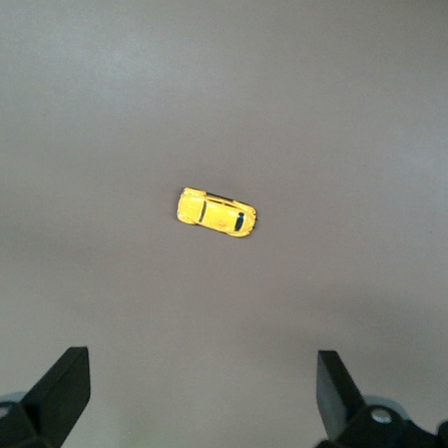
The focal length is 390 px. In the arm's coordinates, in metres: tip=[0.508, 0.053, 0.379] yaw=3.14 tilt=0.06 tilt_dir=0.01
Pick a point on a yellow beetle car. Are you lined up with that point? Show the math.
Yellow beetle car: at (205, 209)
Where the gripper would land: (238, 230)
Error right in the image ≈ -0.043 m
Error up in the image ≈ 0.028 m
Image right, in the arm's axes = (cos(yaw), sin(yaw)) = (cos(3.14), sin(3.14)) = (-1.000, 0.002)
Image up, in the arm's axes = (-sin(yaw), cos(yaw)) = (-0.002, -1.000)
Move = error right × image right + error up × image up = -0.043 × (-1.000, 0.002) + 0.028 × (-0.002, -1.000) = (0.043, -0.028) m
Goal = tip + move = (0.508, 0.053) + (0.043, -0.028) = (0.551, 0.025) m
Distance to move = √(0.043² + (-0.028)²) = 0.051 m
Lined up (within 0.02 m)? 0.051 ≥ 0.02, so no
